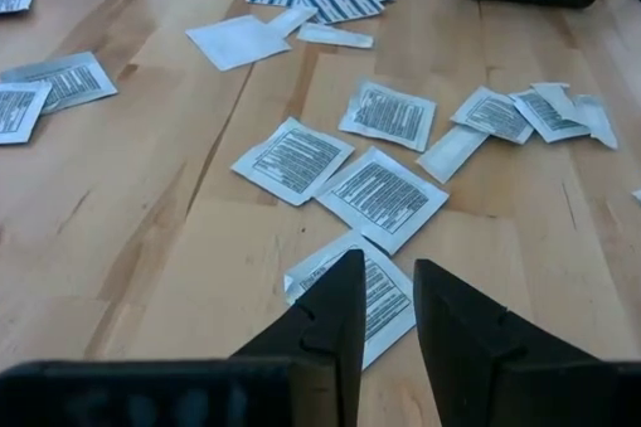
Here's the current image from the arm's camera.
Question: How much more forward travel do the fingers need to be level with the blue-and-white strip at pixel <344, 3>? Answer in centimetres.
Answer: 30.7

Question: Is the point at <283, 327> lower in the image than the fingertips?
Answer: yes

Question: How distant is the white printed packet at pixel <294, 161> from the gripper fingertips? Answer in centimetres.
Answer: 14.0

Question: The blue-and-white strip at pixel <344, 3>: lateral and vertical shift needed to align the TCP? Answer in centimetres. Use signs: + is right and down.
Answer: [-1.9, -10.0]

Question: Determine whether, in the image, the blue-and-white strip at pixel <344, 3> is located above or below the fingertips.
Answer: above

